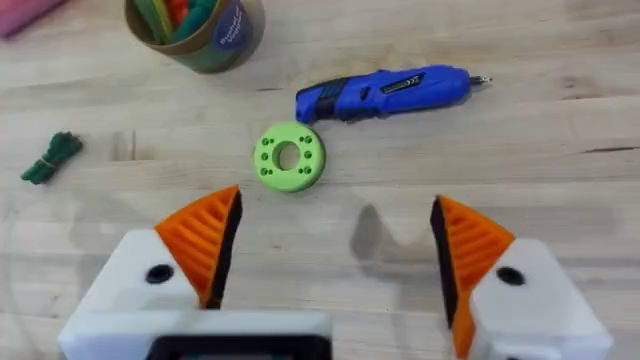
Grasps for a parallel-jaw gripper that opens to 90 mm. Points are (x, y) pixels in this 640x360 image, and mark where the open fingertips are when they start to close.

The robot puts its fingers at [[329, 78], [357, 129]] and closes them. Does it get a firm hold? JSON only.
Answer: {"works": true}

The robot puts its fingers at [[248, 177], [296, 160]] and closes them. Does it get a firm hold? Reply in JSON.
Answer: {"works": true}

